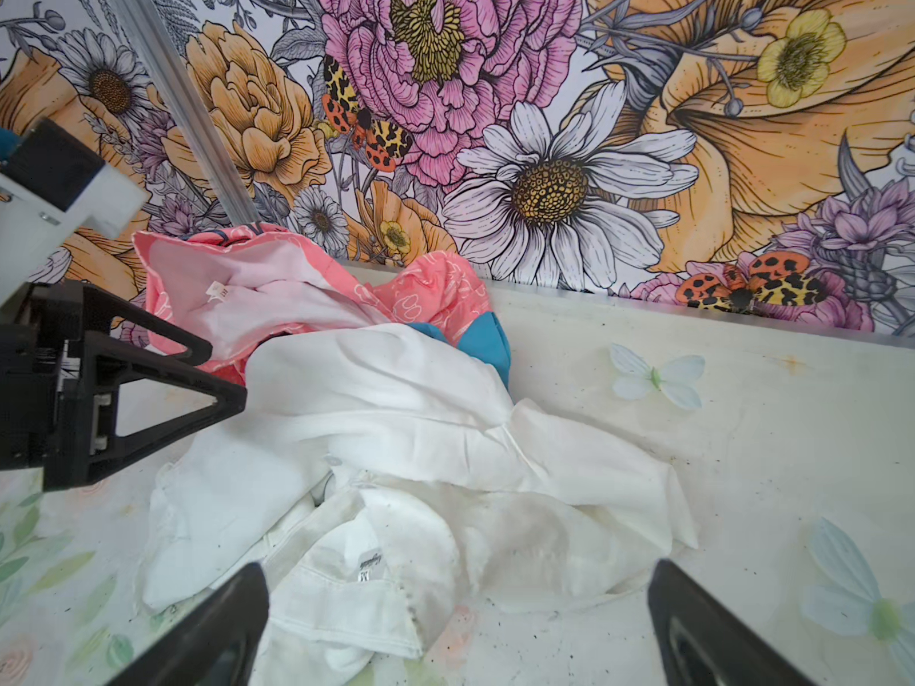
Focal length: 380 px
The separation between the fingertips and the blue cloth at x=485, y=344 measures 31.6 centimetres.
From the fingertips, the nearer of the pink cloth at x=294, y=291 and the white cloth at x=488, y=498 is the white cloth.
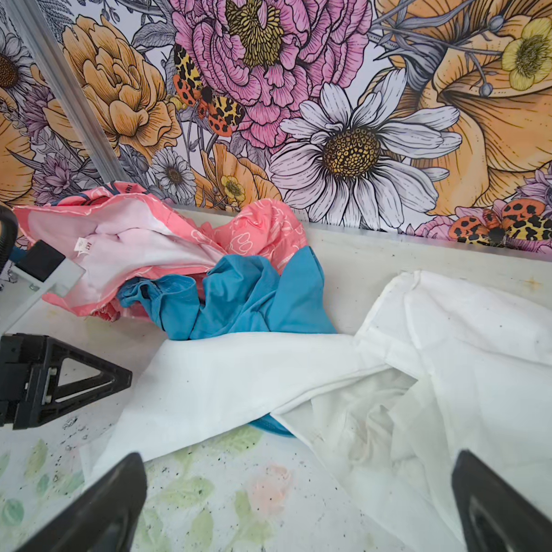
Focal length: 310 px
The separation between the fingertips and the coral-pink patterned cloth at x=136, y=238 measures 43.6 centimetres.
